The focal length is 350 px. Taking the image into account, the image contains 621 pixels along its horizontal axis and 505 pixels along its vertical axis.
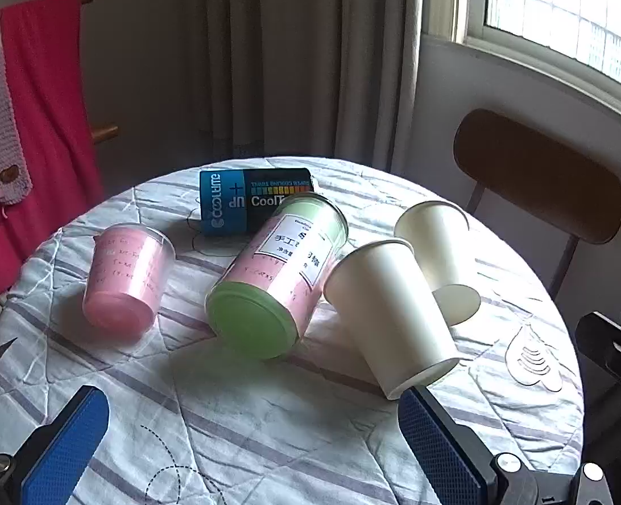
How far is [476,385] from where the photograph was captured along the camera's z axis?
0.220m

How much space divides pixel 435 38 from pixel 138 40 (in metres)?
1.028

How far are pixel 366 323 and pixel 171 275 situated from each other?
0.173 m

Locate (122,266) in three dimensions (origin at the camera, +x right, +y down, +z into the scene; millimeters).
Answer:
(-127, 8, 214)

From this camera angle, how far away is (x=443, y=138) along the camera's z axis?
83.2 centimetres

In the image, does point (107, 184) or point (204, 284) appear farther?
point (107, 184)

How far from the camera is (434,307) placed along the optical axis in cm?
20.7

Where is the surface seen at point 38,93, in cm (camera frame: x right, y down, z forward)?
(-68.5, -45.3, 65.2)

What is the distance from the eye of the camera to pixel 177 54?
1.189 metres

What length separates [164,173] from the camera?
1.371m

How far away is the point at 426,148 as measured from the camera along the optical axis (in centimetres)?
87.5

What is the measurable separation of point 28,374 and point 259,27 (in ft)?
3.603

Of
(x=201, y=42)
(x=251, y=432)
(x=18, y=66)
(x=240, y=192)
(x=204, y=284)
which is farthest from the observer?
(x=201, y=42)

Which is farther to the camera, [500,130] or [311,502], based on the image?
[500,130]

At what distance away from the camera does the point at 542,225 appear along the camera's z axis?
71.4 centimetres

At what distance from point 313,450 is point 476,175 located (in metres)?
0.740

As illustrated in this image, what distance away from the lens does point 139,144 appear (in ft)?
4.029

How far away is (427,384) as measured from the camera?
21.5 centimetres

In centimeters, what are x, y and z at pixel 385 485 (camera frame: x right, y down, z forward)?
(4.8, 12.7, 16.2)

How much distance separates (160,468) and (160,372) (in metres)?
0.069

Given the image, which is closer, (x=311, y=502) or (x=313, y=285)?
(x=311, y=502)

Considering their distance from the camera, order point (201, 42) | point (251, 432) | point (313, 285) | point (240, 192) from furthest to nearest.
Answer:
point (201, 42) > point (240, 192) > point (313, 285) > point (251, 432)

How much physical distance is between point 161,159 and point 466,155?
115.6cm
